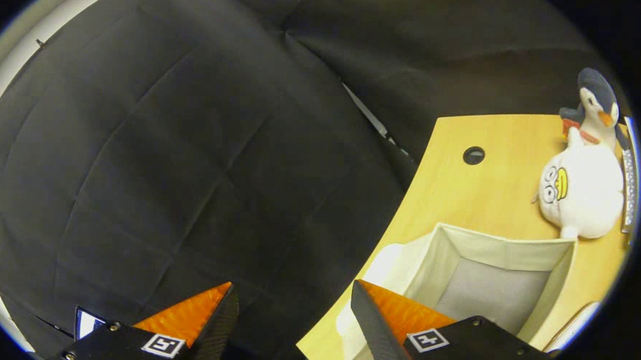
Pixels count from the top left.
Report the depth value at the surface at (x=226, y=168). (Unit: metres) About 0.723 metres.
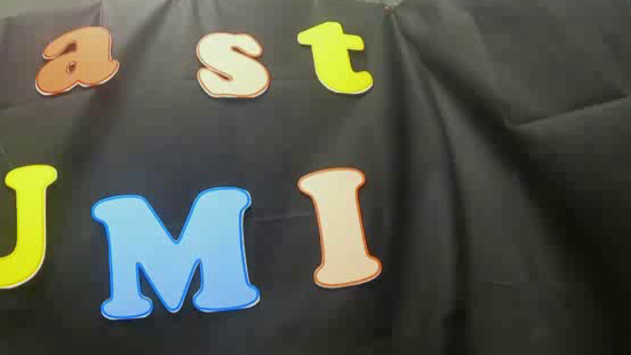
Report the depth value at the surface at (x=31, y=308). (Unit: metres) About 0.600 metres.
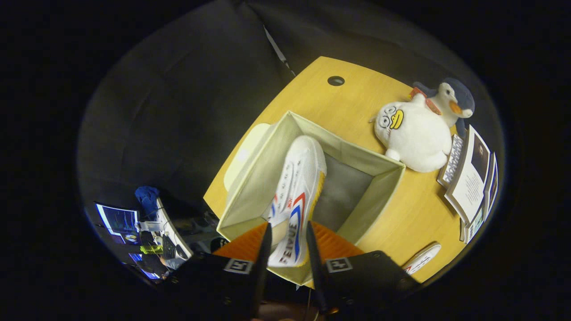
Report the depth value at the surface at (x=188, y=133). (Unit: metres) About 0.640 metres.
